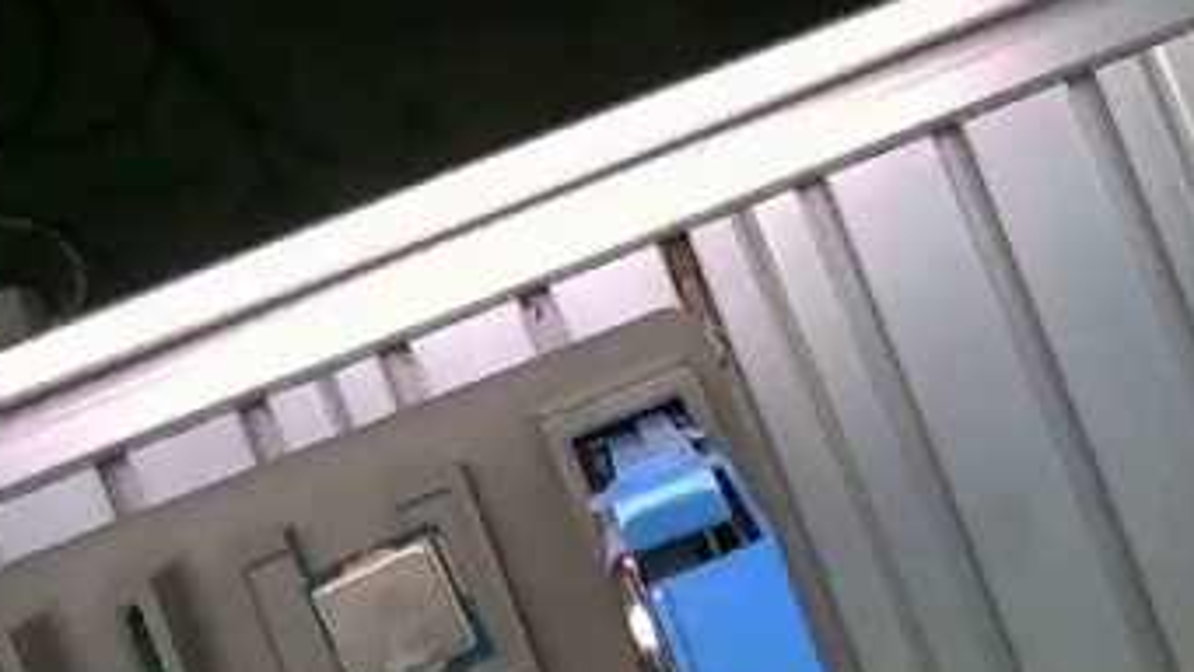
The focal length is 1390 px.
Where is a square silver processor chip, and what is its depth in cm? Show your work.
Pixel: (397, 624)
Endpoints: (335, 643), (457, 590)
Size in the image = √((457 − 335)² + (643 − 590)²) = 133 px
Actual size ≈ 3.3 cm
Distance from the camera = focal length × actual size ÷ size in the image = 1390 × 3.3 ÷ 133 = 34.5 cm
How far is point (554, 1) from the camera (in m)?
1.210
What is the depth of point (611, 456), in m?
0.317
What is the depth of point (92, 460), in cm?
36.3
